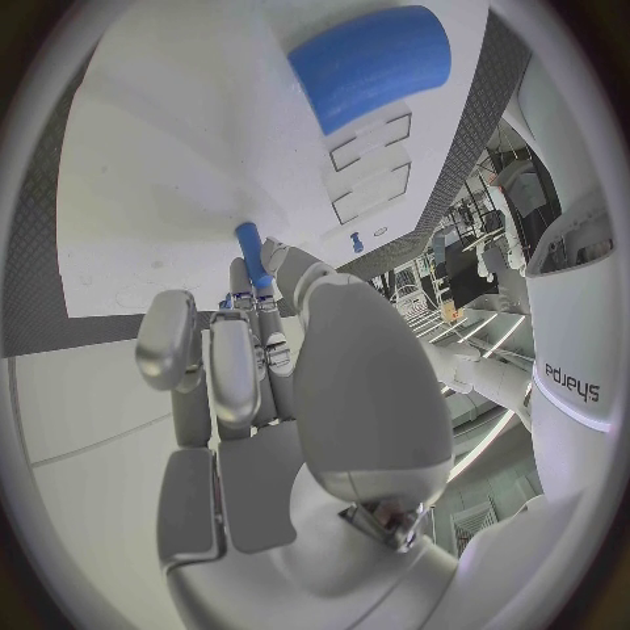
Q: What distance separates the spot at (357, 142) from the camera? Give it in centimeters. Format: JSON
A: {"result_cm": 9}
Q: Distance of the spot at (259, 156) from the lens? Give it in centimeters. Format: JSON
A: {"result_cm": 8}
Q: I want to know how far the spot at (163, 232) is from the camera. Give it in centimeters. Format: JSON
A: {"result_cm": 10}
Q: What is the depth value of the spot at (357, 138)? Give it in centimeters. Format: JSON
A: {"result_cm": 8}
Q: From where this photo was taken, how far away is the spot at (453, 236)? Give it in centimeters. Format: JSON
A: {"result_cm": 160}
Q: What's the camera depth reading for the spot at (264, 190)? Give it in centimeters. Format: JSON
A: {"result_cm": 11}
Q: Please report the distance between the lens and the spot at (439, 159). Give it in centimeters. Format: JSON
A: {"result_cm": 12}
